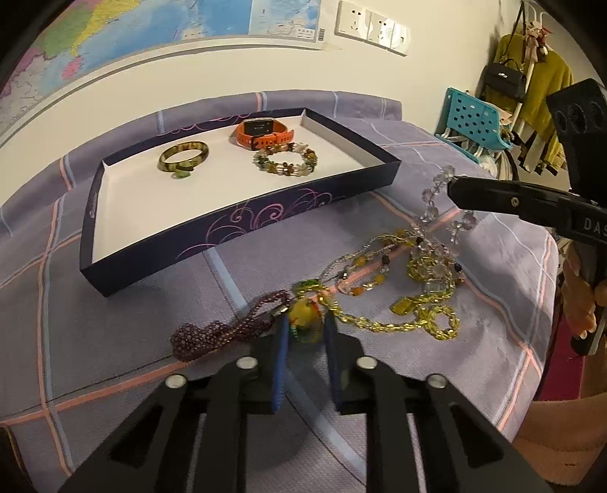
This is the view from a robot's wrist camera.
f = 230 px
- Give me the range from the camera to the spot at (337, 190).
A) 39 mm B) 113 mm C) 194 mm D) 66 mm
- C) 194 mm
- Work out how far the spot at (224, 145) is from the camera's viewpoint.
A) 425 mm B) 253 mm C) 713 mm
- B) 253 mm
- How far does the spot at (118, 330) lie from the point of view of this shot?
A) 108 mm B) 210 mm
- A) 108 mm
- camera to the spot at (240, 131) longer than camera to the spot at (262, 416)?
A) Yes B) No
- A) Yes
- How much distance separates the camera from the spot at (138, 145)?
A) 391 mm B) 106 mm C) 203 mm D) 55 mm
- C) 203 mm
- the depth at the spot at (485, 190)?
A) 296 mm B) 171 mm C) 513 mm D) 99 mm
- D) 99 mm
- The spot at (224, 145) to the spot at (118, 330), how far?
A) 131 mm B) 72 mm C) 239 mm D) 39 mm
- C) 239 mm
